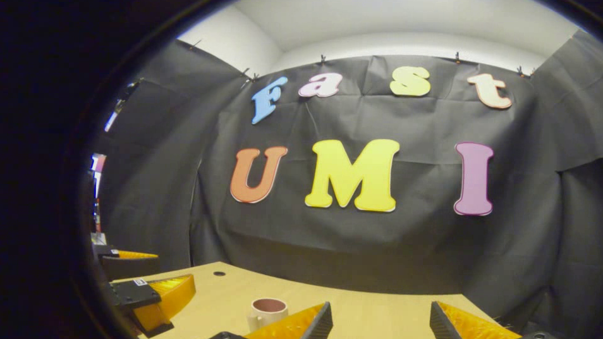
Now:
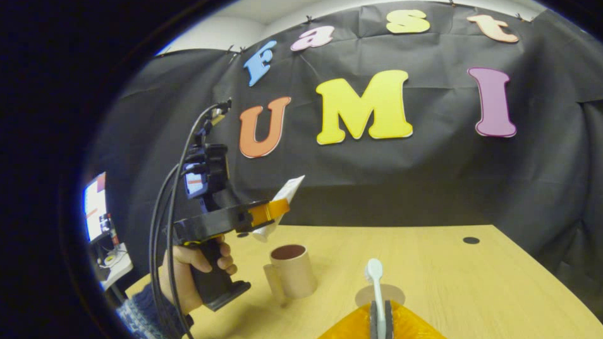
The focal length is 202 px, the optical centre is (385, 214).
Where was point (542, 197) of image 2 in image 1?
[511, 268]
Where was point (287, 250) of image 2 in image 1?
[269, 304]
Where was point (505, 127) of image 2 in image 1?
[482, 205]
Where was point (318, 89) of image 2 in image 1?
[314, 147]
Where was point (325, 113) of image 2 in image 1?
[317, 174]
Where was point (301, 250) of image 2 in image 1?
[282, 306]
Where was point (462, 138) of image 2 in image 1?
[440, 217]
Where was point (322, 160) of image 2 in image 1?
[306, 222]
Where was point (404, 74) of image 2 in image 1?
[396, 145]
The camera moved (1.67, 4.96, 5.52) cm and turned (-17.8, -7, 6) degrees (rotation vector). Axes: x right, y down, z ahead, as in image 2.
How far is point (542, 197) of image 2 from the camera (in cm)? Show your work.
Same point in image 1: (511, 268)
Lens distortion: too large to triangulate
Depth ≈ 54.9 cm
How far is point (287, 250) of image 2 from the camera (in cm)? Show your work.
Same point in image 1: (269, 304)
Lens distortion: too large to triangulate
Depth ≈ 35.4 cm
